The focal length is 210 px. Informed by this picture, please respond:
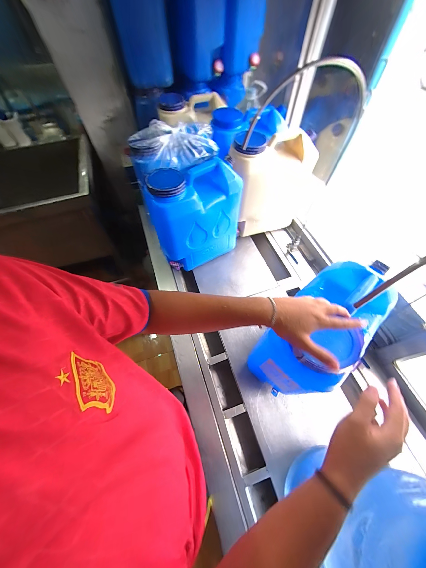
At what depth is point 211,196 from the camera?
2.531 ft

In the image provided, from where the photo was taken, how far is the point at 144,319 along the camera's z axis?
0.356 m

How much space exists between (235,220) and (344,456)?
800mm

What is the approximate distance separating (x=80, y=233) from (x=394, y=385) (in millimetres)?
1228

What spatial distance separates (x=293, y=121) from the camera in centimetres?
100.9

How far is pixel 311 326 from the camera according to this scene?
350 mm

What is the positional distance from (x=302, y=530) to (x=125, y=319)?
13.36 inches

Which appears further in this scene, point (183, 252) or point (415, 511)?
point (183, 252)

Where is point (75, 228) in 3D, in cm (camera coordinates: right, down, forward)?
(-64.7, -26.3, 101.0)

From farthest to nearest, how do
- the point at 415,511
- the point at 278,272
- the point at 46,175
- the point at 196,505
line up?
the point at 46,175, the point at 278,272, the point at 196,505, the point at 415,511

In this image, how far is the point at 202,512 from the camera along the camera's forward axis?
1.407 ft

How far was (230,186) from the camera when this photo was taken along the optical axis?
29.70 inches

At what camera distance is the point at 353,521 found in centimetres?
33.2

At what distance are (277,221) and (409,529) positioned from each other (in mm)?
991

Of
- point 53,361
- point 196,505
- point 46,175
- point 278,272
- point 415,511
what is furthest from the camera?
point 46,175

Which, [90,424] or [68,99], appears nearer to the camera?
[90,424]

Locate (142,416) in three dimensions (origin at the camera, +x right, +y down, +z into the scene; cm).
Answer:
(-10.2, 19.0, 30.8)

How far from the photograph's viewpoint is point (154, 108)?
1.004 m

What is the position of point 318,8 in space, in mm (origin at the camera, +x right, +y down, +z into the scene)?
(362, -943, 736)

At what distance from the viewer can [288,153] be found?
83.2 centimetres

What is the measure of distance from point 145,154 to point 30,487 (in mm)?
886

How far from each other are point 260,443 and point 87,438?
0.662 m

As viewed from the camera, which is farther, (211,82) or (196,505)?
(211,82)
